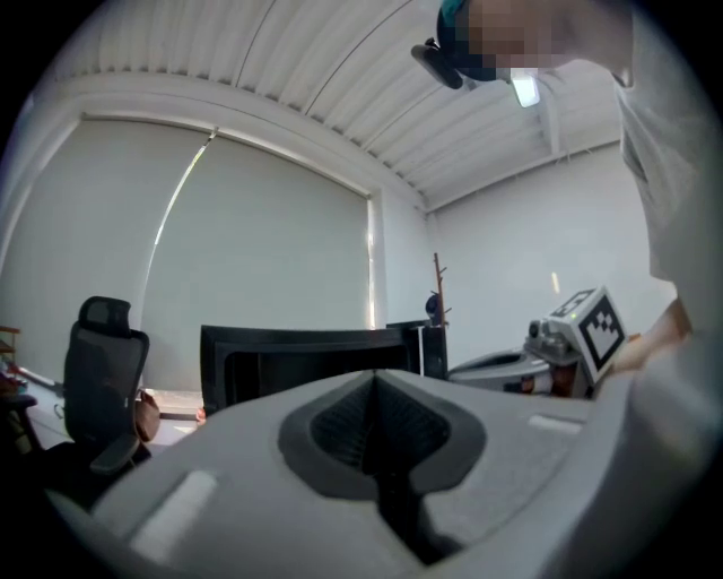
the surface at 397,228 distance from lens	1.92 m
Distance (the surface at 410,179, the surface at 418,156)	0.39 m
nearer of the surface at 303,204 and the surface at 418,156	The surface at 303,204
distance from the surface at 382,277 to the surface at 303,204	1.02 m
